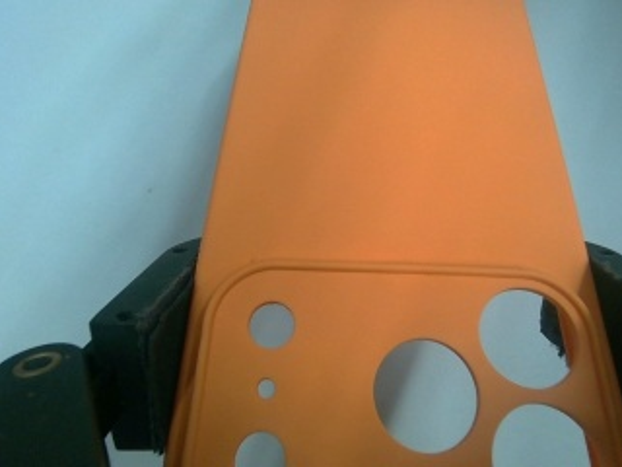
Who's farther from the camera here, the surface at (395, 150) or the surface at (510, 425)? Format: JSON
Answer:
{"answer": "surface at (510, 425)"}
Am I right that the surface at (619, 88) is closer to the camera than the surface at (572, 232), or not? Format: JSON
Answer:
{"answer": false}
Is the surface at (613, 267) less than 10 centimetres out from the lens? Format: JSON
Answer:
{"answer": true}
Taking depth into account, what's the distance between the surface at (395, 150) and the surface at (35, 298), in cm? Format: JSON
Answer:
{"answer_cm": 14.1}
